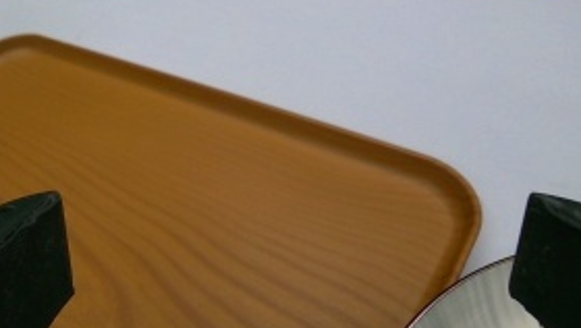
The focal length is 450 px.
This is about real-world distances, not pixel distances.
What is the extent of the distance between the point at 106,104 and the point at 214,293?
0.17 m

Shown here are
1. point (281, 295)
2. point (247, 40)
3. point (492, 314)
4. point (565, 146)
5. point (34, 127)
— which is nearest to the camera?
point (492, 314)

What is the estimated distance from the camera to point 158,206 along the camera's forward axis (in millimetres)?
225

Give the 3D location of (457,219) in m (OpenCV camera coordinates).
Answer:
(0.073, 0.025, 0.206)

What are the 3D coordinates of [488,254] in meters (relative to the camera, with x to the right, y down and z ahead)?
(0.084, 0.039, 0.199)

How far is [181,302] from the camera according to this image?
0.18 m

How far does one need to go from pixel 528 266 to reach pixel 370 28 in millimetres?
279

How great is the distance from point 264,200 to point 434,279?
86 mm

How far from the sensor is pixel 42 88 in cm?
31.3

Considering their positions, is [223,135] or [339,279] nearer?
[339,279]

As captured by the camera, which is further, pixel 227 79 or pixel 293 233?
pixel 227 79

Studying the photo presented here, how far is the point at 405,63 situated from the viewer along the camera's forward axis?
0.31m

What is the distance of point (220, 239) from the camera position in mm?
208

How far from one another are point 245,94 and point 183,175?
3.12 inches

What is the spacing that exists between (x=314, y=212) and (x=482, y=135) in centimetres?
10.6

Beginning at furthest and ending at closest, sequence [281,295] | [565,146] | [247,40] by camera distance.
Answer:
[247,40]
[565,146]
[281,295]

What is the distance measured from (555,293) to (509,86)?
22.6 cm

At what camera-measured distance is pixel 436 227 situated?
0.674 ft

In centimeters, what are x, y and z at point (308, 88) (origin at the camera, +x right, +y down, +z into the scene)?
(1.0, -4.8, 29.4)

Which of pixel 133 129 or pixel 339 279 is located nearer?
pixel 339 279

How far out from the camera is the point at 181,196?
0.23m

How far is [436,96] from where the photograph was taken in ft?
0.92

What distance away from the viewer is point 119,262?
20.1cm
